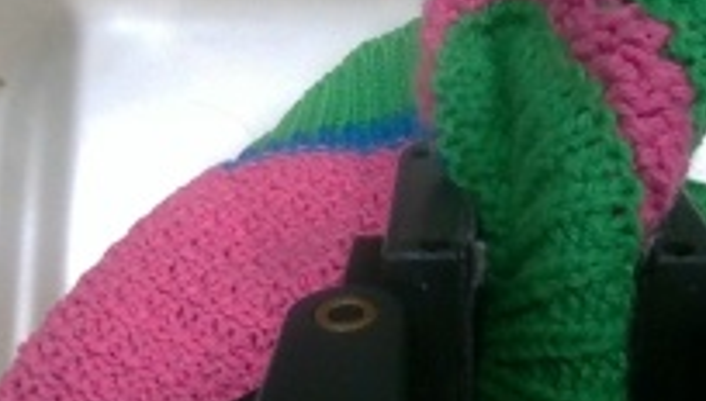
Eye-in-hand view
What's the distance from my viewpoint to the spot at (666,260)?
72 mm.
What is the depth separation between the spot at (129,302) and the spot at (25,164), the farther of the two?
90 mm.
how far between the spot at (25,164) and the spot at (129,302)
104 mm.
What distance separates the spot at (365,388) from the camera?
61 mm.
